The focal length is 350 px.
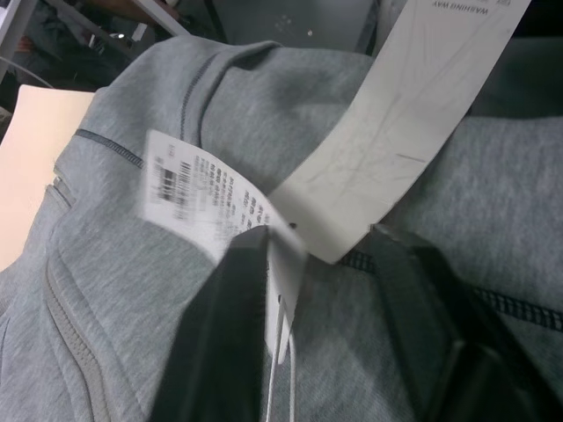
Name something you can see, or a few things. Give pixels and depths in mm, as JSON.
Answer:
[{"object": "paper tags", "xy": [413, 123], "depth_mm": 128}]

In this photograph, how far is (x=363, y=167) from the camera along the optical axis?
0.429ft

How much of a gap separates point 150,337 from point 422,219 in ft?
0.350

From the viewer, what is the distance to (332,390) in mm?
101

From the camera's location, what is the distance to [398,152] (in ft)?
0.417

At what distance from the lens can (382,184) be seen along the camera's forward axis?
0.125 meters

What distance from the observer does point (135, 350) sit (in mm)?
129

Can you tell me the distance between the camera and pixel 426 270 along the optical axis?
0.236ft

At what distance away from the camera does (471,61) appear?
0.407 ft

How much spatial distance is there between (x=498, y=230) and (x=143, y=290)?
0.131 meters

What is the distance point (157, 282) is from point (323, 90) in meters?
0.117

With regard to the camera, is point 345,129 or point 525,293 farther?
point 345,129

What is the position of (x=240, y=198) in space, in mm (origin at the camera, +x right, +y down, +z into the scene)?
(-16, -6, 135)

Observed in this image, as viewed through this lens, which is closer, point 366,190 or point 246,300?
point 246,300

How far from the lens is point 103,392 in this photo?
129 millimetres

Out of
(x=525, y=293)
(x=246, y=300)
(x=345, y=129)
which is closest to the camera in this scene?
(x=246, y=300)

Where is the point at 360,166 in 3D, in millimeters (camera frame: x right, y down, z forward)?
(30, -18, 132)

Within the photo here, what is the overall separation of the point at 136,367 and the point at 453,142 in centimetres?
13.9
